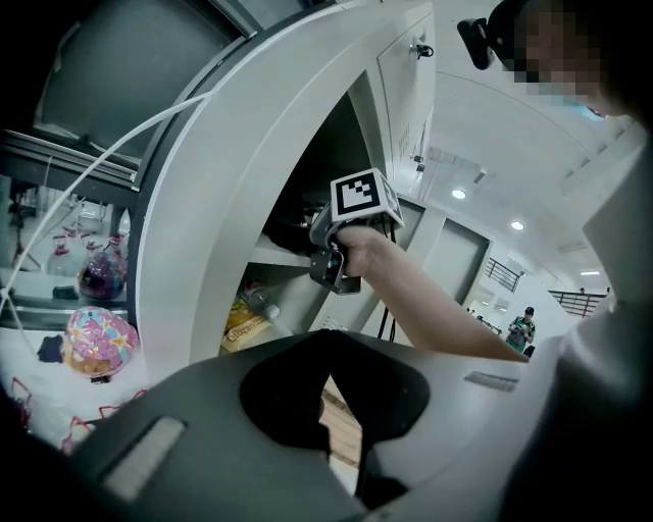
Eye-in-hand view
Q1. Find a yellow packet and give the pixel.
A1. (243, 329)

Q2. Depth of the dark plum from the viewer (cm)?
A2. not found

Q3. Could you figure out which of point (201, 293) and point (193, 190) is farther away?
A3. point (201, 293)

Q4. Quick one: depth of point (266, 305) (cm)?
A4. roughly 37.9 centimetres

